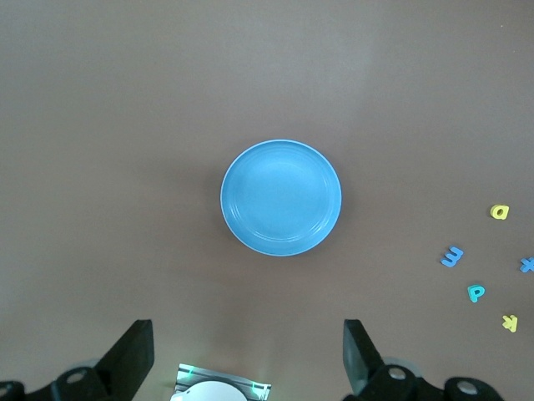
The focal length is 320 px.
Input: How far is the blue plate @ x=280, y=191 laterally from where the fingertips are in cm? Positive means right.
Output: 2.8
Input: What's the depth of the blue plate in this frame in cm?
Output: 54.4
